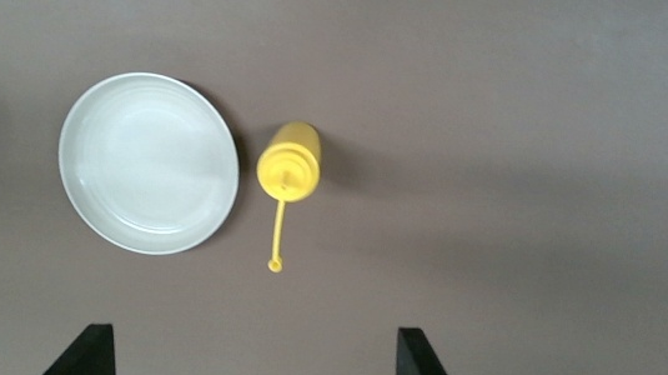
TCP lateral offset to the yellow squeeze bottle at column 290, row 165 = right: 1 cm
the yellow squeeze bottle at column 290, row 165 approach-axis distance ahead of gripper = 21 cm
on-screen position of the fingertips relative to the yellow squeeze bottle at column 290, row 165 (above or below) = below
